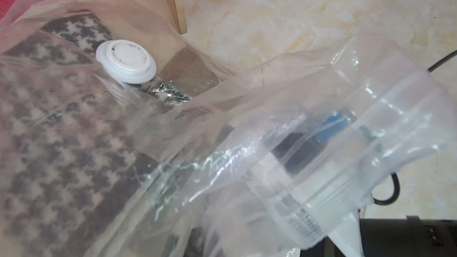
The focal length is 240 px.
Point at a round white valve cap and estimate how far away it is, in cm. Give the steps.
Position in the image: (125, 59)
Edges: (106, 41), (147, 82)
Apparent span = sqrt((147 - 106)^2 + (82 - 41)^2) = 58 px
Actual span ≈ 7.0 cm
Depth = focal length * actual span / apparent span = 240 * 7.0 / 58 = 29.0 cm
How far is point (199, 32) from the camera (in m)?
0.413
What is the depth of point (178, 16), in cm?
37.0
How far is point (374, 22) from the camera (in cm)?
41.4
